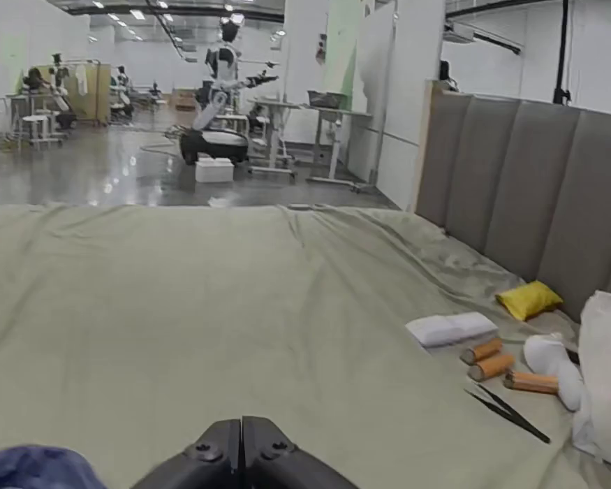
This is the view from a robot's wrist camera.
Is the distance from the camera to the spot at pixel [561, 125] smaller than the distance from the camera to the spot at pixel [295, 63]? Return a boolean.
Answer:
True
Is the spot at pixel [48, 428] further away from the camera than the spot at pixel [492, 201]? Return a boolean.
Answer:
False
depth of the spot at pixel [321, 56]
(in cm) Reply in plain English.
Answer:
Maybe 538.4 cm.
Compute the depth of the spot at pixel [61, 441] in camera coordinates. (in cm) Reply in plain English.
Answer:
It's 26.5 cm away.
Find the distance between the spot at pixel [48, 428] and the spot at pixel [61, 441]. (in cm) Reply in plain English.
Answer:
Approximately 2.1 cm.
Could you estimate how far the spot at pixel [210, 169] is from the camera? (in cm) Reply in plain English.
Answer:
326.4 cm or so.
